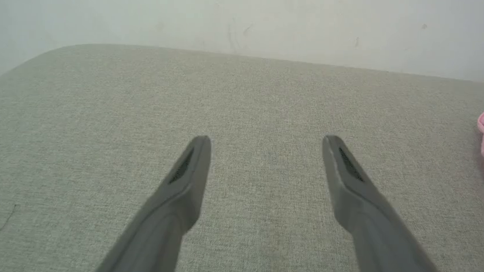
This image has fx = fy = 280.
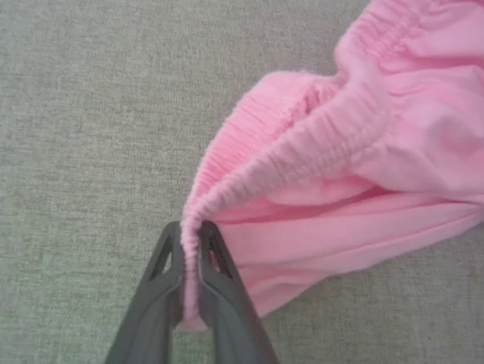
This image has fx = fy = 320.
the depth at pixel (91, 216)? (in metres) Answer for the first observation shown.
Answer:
roughly 0.212 m
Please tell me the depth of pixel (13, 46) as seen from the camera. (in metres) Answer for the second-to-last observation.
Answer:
roughly 0.706 m
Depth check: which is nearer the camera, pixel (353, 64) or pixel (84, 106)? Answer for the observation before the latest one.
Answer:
pixel (84, 106)
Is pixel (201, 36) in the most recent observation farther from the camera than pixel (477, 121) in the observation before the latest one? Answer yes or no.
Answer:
no
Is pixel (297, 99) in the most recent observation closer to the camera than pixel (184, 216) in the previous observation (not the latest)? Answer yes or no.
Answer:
no
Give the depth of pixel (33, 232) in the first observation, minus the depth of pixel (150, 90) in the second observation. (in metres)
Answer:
0.055 m
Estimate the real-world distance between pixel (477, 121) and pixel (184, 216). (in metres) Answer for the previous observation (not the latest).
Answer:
roughly 0.337 m
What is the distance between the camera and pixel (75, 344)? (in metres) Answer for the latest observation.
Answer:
roughly 0.101 m
